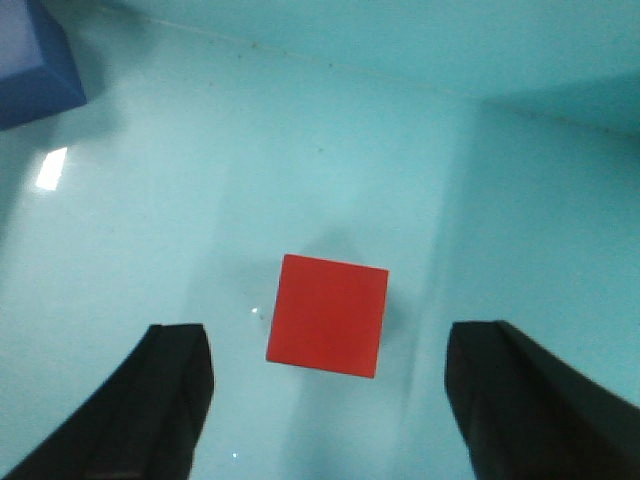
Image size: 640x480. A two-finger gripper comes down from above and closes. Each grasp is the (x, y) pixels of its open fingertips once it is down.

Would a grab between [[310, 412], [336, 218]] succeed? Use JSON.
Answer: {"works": true}

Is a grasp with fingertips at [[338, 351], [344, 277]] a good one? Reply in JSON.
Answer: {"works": false, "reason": "too_narrow"}

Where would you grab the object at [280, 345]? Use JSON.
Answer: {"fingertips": [[247, 300], [399, 323]]}

